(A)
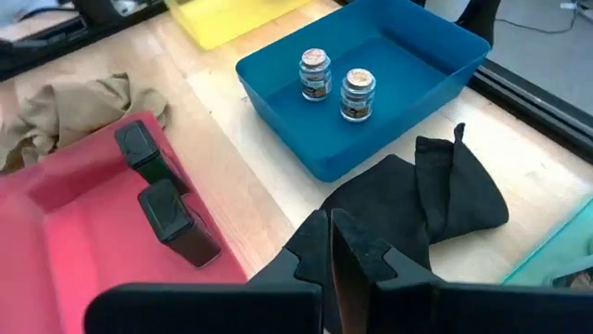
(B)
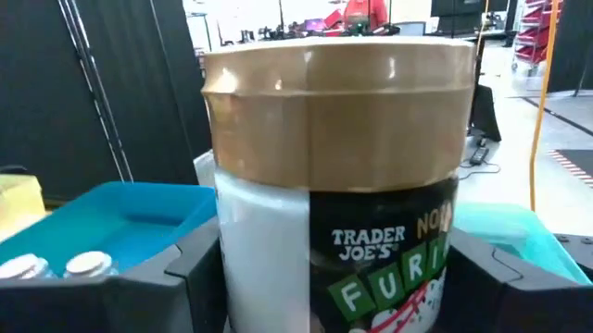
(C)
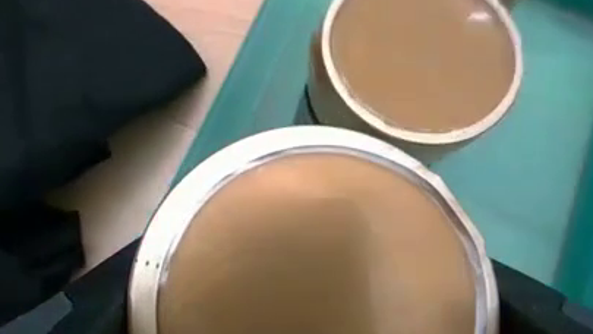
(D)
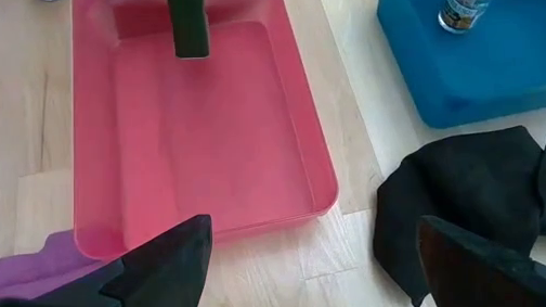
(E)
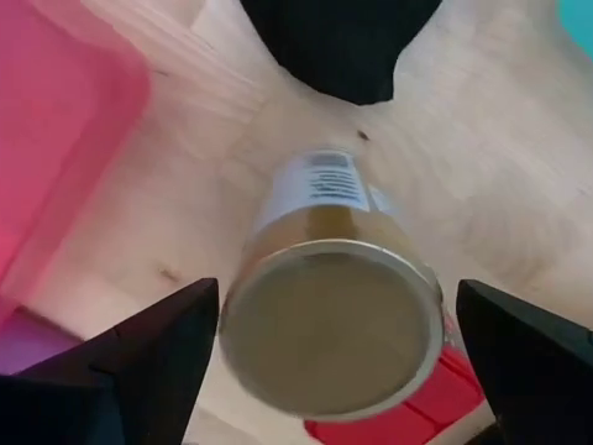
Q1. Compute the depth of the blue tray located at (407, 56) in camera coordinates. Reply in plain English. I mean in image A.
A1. Roughly 17.3 in from the viewpoint.

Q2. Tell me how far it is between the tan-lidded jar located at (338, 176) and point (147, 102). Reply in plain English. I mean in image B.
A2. 68.1 in or so.

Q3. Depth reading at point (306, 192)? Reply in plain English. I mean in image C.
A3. Estimated at 2.9 in.

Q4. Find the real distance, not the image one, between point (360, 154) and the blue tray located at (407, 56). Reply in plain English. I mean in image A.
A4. I get 8.4 in.

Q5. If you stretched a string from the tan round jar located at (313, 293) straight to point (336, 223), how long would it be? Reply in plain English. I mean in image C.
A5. Close to 0.4 in.

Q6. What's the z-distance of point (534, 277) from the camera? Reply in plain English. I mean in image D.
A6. About 2.5 in from the camera.

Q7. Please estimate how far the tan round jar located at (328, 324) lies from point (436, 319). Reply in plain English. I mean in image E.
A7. approx 1.1 in

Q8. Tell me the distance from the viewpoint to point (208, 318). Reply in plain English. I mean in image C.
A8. I'd say 2.7 in.

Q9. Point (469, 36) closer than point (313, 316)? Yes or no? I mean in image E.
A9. no

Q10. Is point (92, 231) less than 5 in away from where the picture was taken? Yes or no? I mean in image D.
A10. no

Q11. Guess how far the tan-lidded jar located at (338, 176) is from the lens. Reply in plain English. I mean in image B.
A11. About 2.2 in.

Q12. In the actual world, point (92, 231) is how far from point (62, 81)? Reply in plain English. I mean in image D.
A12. About 7.4 in apart.

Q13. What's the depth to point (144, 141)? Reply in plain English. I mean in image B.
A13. Point (144, 141) sits about 60.8 in away.

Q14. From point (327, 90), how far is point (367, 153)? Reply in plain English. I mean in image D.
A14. Just about 3.1 in.

